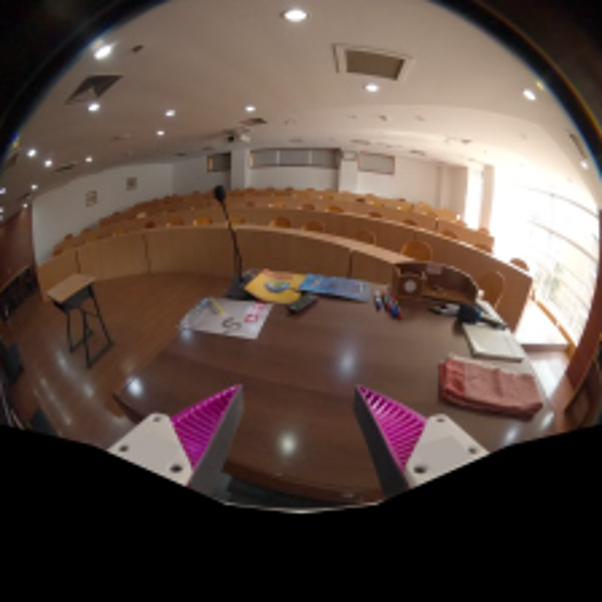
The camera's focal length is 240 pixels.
Which is farther from the spot the photo was taken from, the brown tabletop located at column 296, row 364 or the light printed sheet located at column 227, row 318?
=> It's the light printed sheet.
Give me the range from the camera to point column 146, row 224. In meters, please.
=> Roughly 3.5 meters from the viewpoint.
Point column 149, row 232 further away than point column 463, row 310? (Y/N)
=> Y.
